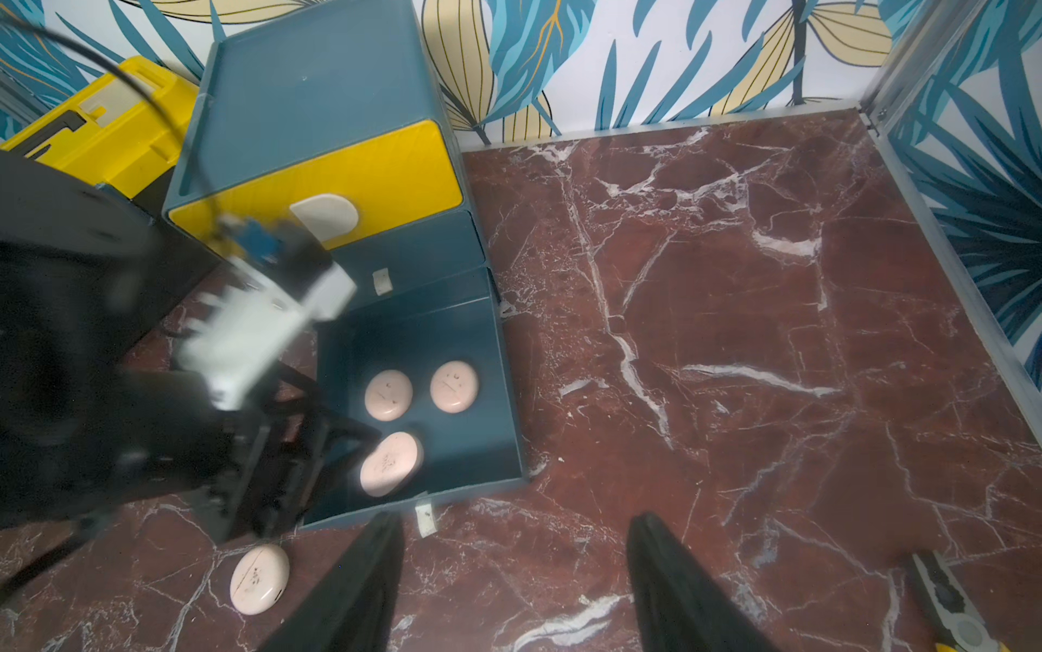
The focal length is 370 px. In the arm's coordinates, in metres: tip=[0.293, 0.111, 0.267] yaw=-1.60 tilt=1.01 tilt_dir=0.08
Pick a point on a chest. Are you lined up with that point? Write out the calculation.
Chest: pixel (310, 85)
Spot straight below the gripper: (562, 547)
Error right in the picture ~ -0.161 m
Error up in the picture ~ 0.275 m
Picture right, in the arm's axes = (cos(yaw), sin(yaw)) = (cos(-1.60), sin(-1.60)) = (-0.029, -1.000)
Picture up, in the arm's axes = (-sin(yaw), cos(yaw)) = (1.000, -0.029)
Move = error right * picture right + error up * picture up = -0.161 * (-0.029, -1.000) + 0.275 * (1.000, -0.029) = (0.280, 0.153) m
Goal = tip + move = (0.293, 0.111) + (0.280, 0.153) = (0.573, 0.264) m
Length of the move = sqrt(0.280**2 + 0.153**2) = 0.319 m
Lined up (within 0.02 m)? 0.319 >= 0.02, so no
